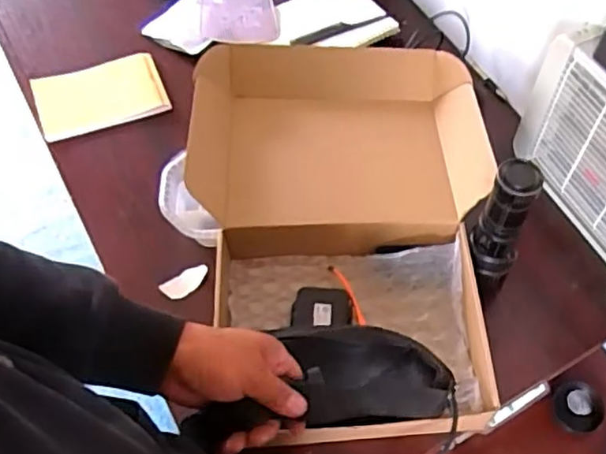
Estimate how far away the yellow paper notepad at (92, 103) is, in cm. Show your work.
Edges: (36, 114), (162, 82)
Physical size ≈ 20.9 cm
Apparent size = √((162 − 36)² + (114 − 82)²) = 130 px
Focal length ≈ 630 px
Distance = focal length × physical size / apparent size = 630 × 20.9 / 130 = 101.3 cm
